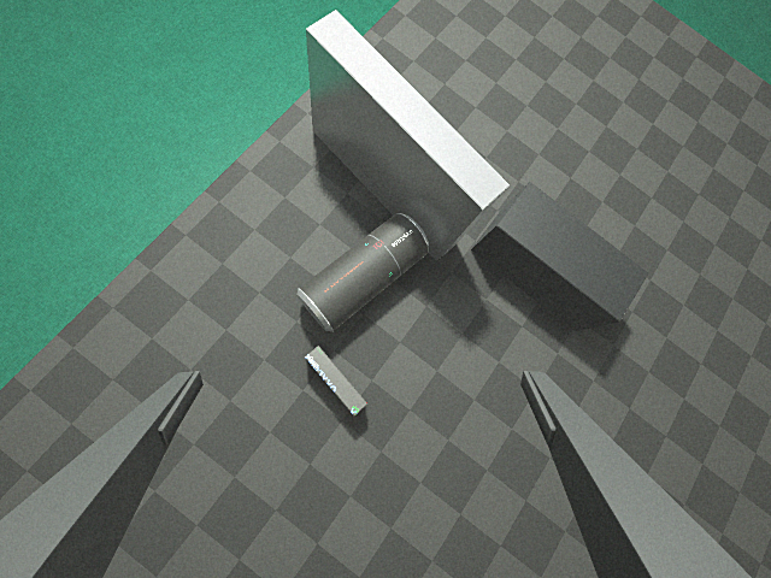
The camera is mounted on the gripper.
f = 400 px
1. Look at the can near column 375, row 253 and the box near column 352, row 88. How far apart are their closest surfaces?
6 mm
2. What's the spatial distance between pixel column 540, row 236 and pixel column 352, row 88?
218 mm
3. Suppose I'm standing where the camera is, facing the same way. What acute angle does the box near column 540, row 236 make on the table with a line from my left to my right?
38 deg
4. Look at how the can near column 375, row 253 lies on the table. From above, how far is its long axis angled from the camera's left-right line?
41 deg
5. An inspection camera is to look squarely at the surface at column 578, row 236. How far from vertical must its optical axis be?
0 deg
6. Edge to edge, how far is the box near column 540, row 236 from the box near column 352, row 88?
17 mm
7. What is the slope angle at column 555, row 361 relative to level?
0 deg
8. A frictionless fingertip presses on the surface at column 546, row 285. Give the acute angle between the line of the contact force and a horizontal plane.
0 deg
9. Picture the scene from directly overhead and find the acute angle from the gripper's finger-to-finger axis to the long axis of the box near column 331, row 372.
48 deg
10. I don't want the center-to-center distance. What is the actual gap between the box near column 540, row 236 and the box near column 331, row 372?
197 mm
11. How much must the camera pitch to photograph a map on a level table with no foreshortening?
15 deg
